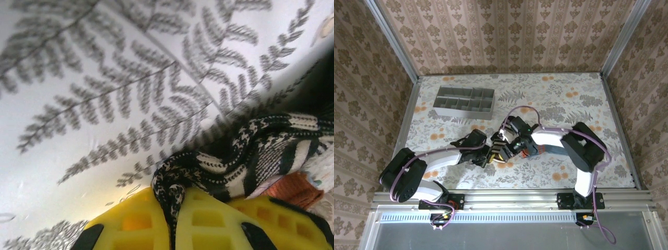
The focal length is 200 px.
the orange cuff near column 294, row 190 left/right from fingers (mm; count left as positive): -112
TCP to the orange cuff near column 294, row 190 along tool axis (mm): 69
